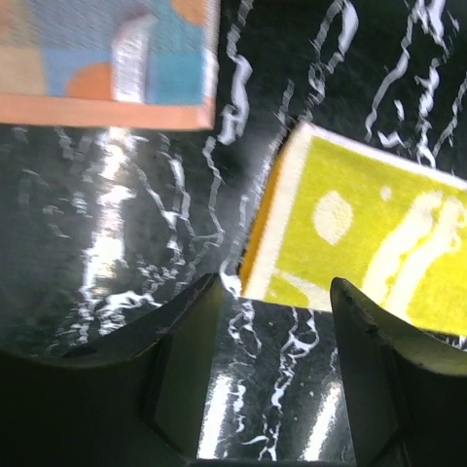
(1) How far from the tips of my gripper is the whole yellow towel seen at (464,258)? (Unit: inches)
Solution: 8.4
